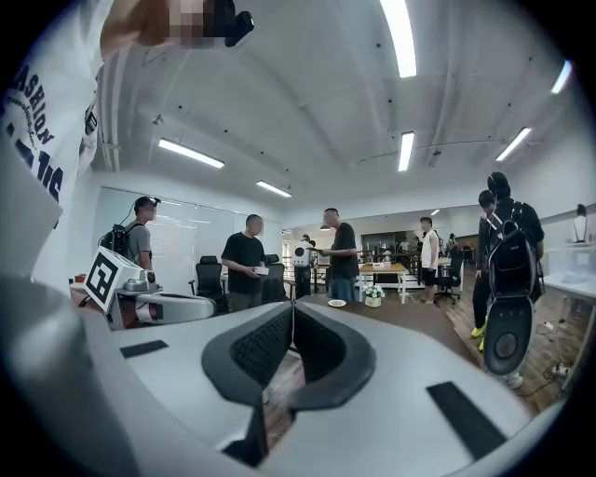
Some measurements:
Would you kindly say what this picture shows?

It shows a gripper's view of a bright room where several people are standing among tables, chairs and equipment.

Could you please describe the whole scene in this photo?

This is a wide, fisheye view of a bright indoor workspace with a white ceiling, long strip lights and a wooden floor. Several people are standing around the room, some wearing backpacks or head-mounted gear, near tables and office chairs. Pale grey and black gripper parts fill the foreground.

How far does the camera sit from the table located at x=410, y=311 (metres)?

Maybe 0.83 metres.

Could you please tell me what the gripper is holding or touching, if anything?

The gripper does not appear to be holding anything between its black fingers.

